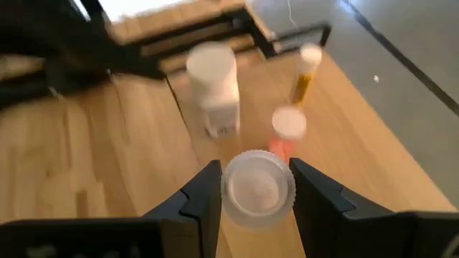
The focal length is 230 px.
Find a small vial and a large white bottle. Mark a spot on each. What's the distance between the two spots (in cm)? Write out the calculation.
Small vial: at (289, 118), depth ≈ 17.9 cm
Large white bottle: at (211, 61), depth ≈ 18.1 cm
Gap in the image plane ≈ 7.5 cm
Depth gap = 18.1 - 17.9 = 0.2 cm
Straight-line distance = √(gap in the image plane² + depth gap²) = √(7.5² + 0.2²) = 7.5 cm
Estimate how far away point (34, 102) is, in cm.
44.9
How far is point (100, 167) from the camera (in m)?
0.382
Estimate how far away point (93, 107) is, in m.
0.441
